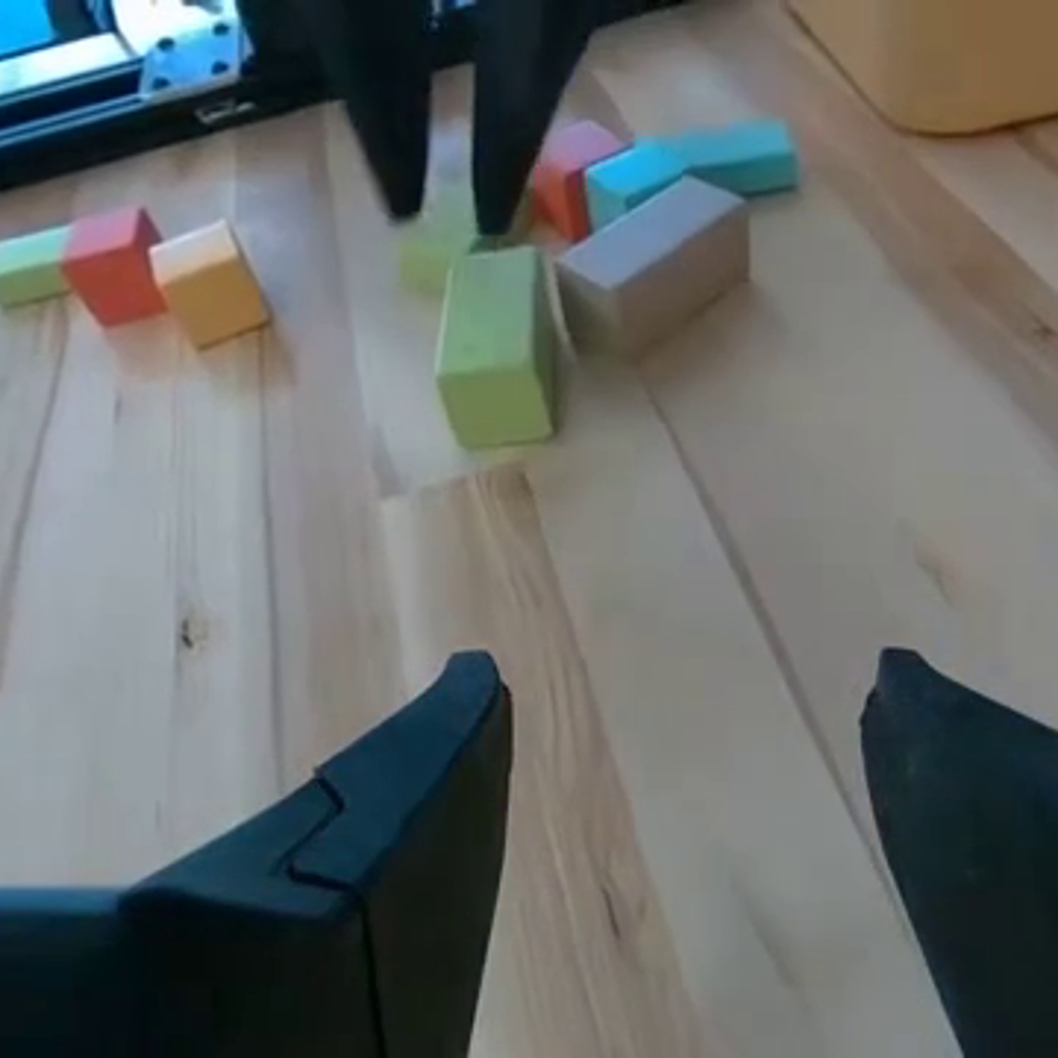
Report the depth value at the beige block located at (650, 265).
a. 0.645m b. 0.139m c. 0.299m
c. 0.299m
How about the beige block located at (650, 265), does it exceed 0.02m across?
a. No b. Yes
b. Yes
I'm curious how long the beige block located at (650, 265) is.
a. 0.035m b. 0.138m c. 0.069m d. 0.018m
c. 0.069m
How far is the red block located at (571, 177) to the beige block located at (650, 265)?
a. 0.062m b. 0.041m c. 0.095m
a. 0.062m
